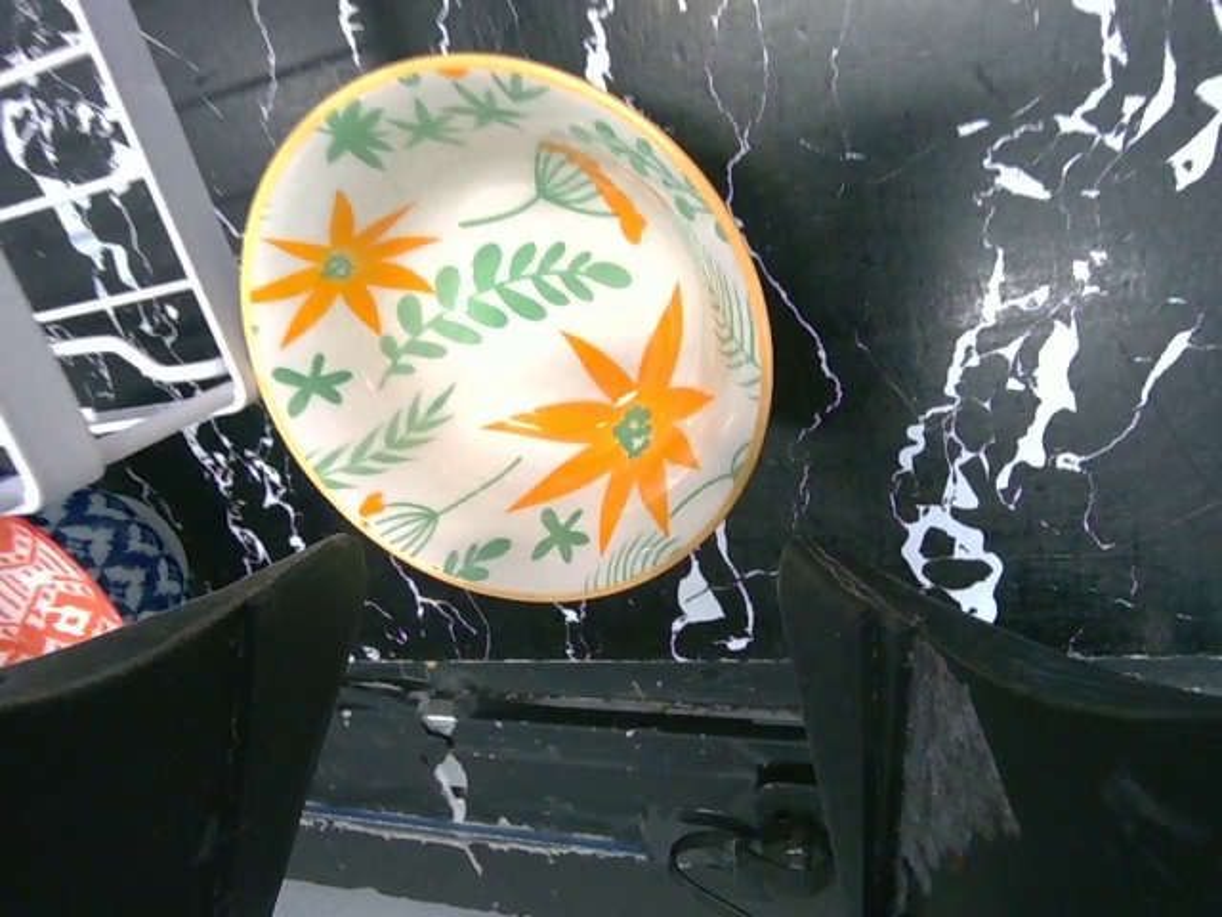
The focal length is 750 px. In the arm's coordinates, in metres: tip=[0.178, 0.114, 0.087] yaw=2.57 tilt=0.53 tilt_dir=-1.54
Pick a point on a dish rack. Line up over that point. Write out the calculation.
Dish rack: pixel (62, 440)
Where the gripper would land: (639, 447)
Gap right in the picture ≈ -0.087 m
Gap up in the picture ≈ 0.024 m
Picture right, in the arm's axes = (cos(yaw), sin(yaw)) = (cos(2.57), sin(2.57)) = (-0.841, 0.541)
Picture up, in the arm's axes = (-sin(yaw), cos(yaw)) = (-0.541, -0.841)
Move = gap right × picture right + gap up × picture up = -0.087 × (-0.841, 0.541) + 0.024 × (-0.541, -0.841) = (0.060, -0.067) m
New position = tip + move = (0.178, 0.114) + (0.060, -0.067) = (0.238, 0.047) m
Length of the move = √(0.060² + (-0.067)²) = 0.090 m
Already lined up (within 0.02 m)? 0.090 ≥ 0.02, so no
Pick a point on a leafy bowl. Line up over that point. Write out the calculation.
Leafy bowl: pixel (503, 297)
Where the gripper would land: (639, 447)
Gap right in the picture ≈ -0.041 m
Gap up in the picture ≈ 0.033 m
Picture right, in the arm's axes = (cos(yaw), sin(yaw)) = (cos(2.57), sin(2.57)) = (-0.841, 0.541)
Picture up, in the arm's axes = (-sin(yaw), cos(yaw)) = (-0.541, -0.841)
Move = gap right × picture right + gap up × picture up = -0.041 × (-0.841, 0.541) + 0.033 × (-0.541, -0.841) = (0.017, -0.050) m
New position = tip + move = (0.178, 0.114) + (0.017, -0.050) = (0.195, 0.064) m
Length of the move = √(0.017² + (-0.050)²) = 0.053 m
Already lined up (within 0.02 m)? 0.053 ≥ 0.02, so no
